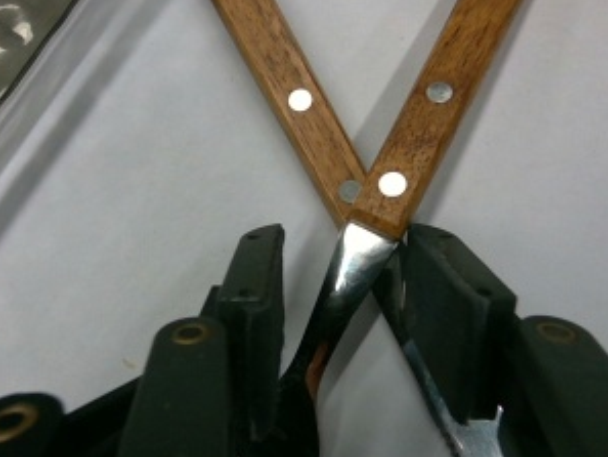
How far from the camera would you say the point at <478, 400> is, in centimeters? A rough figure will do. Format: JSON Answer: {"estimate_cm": 7}
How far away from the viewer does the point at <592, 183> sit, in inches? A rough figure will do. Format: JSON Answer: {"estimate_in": 5}
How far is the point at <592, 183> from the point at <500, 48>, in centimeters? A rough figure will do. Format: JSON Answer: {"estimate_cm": 5}
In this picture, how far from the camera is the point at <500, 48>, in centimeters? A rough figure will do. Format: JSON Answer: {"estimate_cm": 12}
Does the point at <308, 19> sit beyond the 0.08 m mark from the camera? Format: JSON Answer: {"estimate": true}
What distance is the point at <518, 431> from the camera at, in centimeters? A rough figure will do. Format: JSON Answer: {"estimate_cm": 6}
